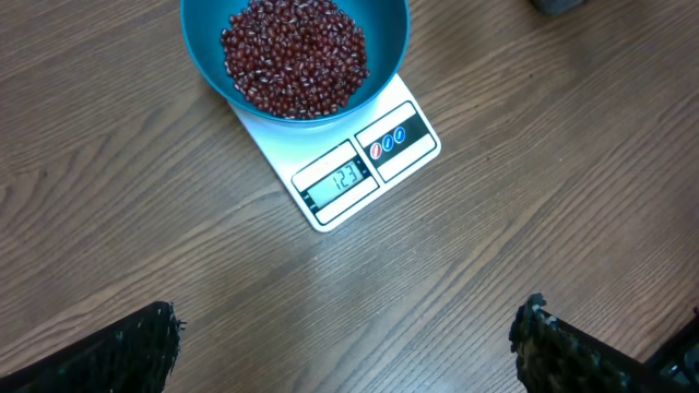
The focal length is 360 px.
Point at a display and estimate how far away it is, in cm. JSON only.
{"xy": [331, 187], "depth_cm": 33.2}
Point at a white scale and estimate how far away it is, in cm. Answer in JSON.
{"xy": [341, 159], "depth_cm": 33.4}
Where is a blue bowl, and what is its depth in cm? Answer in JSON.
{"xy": [202, 22], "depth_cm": 26.9}
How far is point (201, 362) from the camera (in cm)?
31.7
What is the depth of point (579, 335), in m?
0.074
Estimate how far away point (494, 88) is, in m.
0.387
